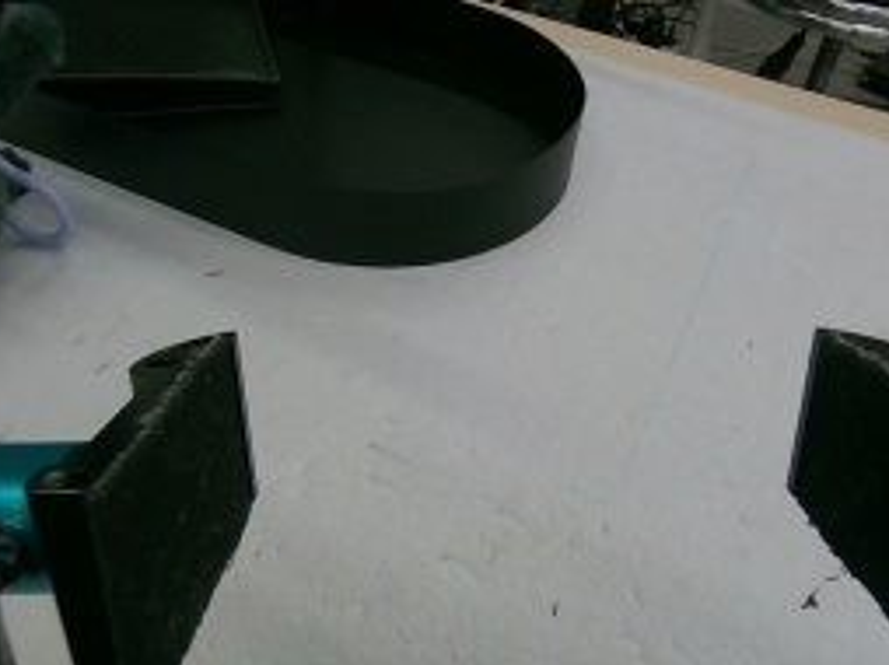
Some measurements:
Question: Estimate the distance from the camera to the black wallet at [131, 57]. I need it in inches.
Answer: I'd estimate 12.1 inches.

